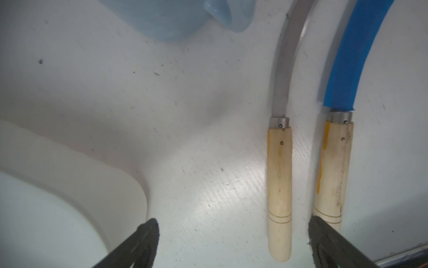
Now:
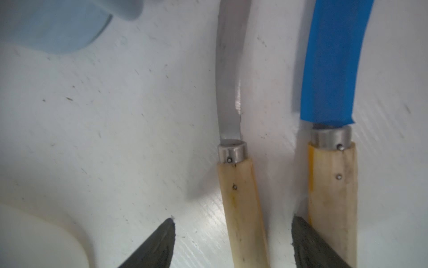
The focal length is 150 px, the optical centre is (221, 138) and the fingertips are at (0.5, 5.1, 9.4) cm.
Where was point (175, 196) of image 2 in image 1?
[227, 154]
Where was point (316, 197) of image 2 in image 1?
[327, 152]
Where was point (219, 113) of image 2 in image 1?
[273, 97]
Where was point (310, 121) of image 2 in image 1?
[329, 106]
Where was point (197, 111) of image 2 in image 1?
[255, 94]
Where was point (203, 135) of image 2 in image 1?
[257, 111]
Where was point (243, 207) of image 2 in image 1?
[284, 156]
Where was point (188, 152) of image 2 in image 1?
[243, 122]
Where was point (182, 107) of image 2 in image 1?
[244, 90]
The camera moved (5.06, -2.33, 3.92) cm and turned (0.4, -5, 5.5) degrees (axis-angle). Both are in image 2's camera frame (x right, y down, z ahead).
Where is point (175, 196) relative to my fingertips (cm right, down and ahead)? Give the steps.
Match in image 1: (227, 154)
Lens distortion: small
Corrected for the turn = (227, 154) rotated by (-0.4, 5, -5.5) degrees = (242, 154)
Shift in x = 242 - 175 = 67 px
Pixels from centre = 242 - 221 = 21 px
Depth = (focal length * move right - pixels from centre * move ahead) / shift = (150 * 5.06 - 21 * 3.92) / 67 = (759 - 82.32) / 67 = 676.68 / 67 = 10.1 cm
Right of the camera: about -3.1 cm
Down from the camera: about 3.6 cm
Offset = (right, down, depth) - fingertips = (-3.1, 3.6, 10.1) - (0.5, 5.1, 9.4) = (-3.6, -1.5, 0.7) cm
Would closing now pinch that exact spot? maybe
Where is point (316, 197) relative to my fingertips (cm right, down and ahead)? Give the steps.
Match in image 1: (327, 152)
Lens distortion: small
Corrected for the turn = (327, 152) rotated by (-0.4, 5, -5.5) degrees = (349, 142)
Shift in y = 142 - 197 = -55 px
Pixels from centre = 142 - 138 = 4 px
Depth = (focal length * move down - pixels from centre * move ahead) / shift = (150 * (-2.33) - 4 * 3.92) / (-55) = (-349.5 - 15.68) / (-55) = -365.18 / (-55) = 6.6 cm
Right of the camera: about 4.2 cm
Down from the camera: about 2.4 cm
Offset = (right, down, depth) - fingertips = (4.2, 2.4, 6.6) - (0.5, 5.1, 9.4) = (3.7, -2.7, -2.8) cm
Would closing now pinch that exact spot? no
